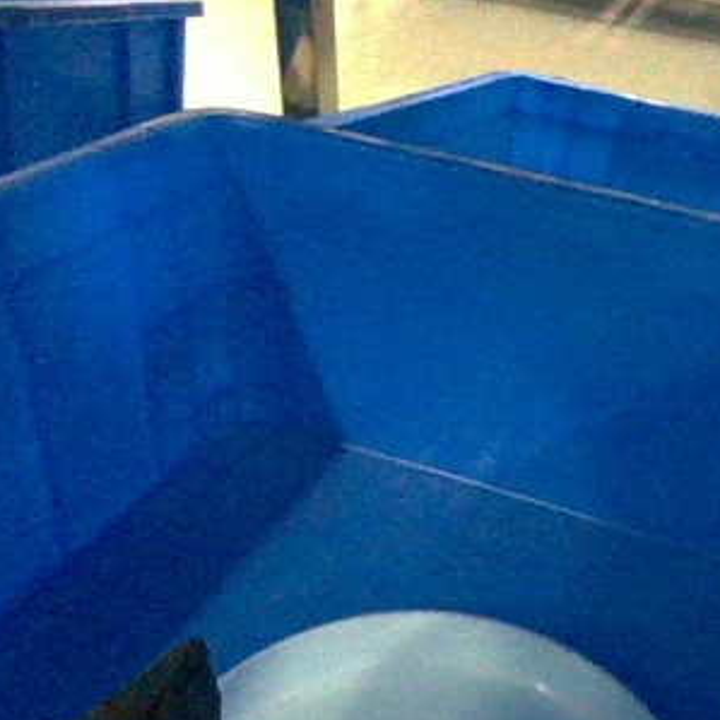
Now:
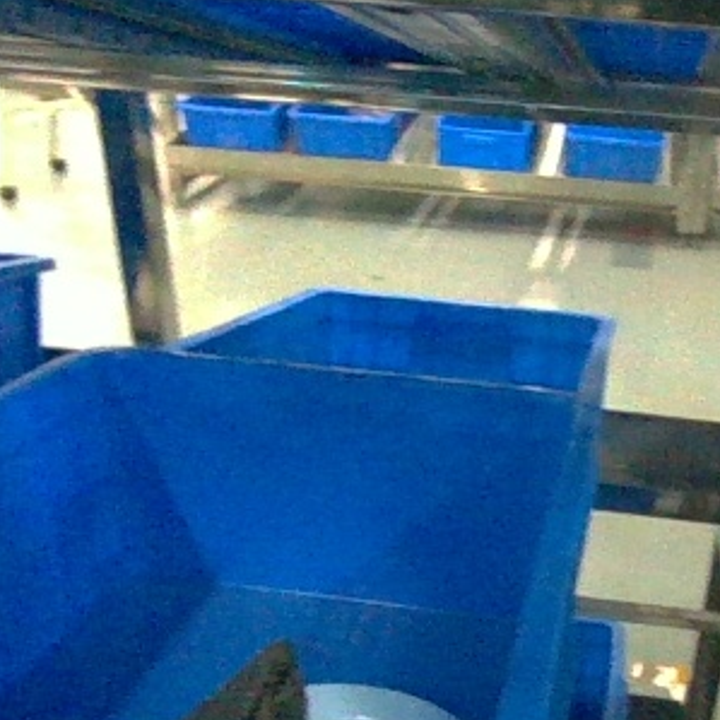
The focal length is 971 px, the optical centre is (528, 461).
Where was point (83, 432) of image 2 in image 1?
[187, 223]
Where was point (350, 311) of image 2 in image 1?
[541, 105]
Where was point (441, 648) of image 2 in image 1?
[631, 584]
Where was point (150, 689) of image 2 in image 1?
[244, 586]
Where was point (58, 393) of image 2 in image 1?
[154, 165]
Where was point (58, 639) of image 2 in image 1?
[140, 494]
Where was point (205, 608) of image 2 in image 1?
[329, 476]
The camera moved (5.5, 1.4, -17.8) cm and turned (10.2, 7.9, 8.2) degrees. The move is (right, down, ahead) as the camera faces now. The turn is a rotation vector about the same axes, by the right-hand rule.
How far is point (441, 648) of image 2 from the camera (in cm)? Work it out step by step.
Same point in image 1: (631, 584)
Lens distortion: small
Without the rotation = (631, 584) rotated by (-10.2, -7.9, -8.2) degrees = (528, 757)
Disparity in y = 757 - 648 = 109 px
Pixels from centre = 757 - 461 = 296 px
Depth = (focal length · move down - pixels from centre · move ahead) / disparity = (971 · 1.4 - 296 · (-17.8)) / 109 = (1359.4 - (-5268.8)) / 109 = 6628.2 / 109 = 60.8 cm
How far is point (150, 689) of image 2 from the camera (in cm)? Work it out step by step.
Same point in image 1: (244, 586)
Lens distortion: small
Without the rotation = (244, 586) rotated by (-10.2, -7.9, -8.2) degrees = (111, 833)
Disparity in y = 833 - 689 = 144 px
Pixels from centre = 833 - 461 = 372 px
Depth = (focal length · move down - pixels from centre · move ahead) / disparity = (971 · 1.4 - 372 · (-17.8)) / 144 = (1359.4 - (-6621.6)) / 144 = 7981 / 144 = 55.4 cm
